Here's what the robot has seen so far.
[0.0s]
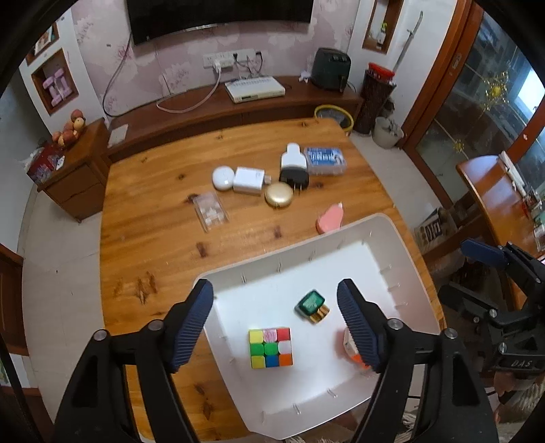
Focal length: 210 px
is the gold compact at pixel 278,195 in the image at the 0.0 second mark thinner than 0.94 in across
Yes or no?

No.

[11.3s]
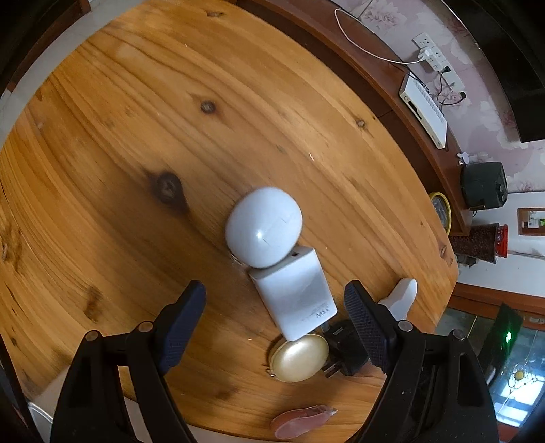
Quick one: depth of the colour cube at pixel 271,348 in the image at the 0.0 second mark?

Approx. 9.3 in.

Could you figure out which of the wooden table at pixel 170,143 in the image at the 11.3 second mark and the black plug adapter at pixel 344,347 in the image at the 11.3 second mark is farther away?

The black plug adapter.

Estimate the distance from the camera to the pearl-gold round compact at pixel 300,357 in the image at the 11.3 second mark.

Approx. 5.7 in.

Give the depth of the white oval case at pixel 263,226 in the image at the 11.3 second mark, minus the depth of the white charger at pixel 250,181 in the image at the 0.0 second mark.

-10.1 in.

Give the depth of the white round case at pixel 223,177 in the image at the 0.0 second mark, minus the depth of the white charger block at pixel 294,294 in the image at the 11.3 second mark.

10.2 in.

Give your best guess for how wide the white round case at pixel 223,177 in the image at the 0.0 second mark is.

Approx. 1.8 in.

